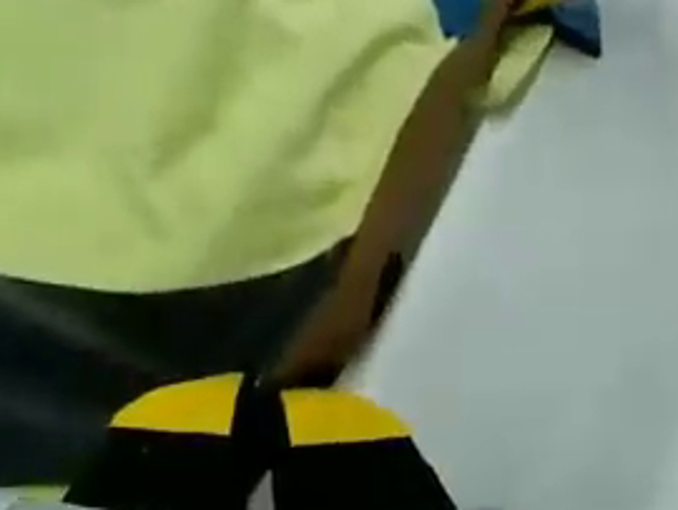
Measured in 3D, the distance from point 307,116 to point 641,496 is 15.4 cm.
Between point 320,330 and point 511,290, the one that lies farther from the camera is point 511,290.
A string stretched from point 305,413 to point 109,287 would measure 5.9 cm.
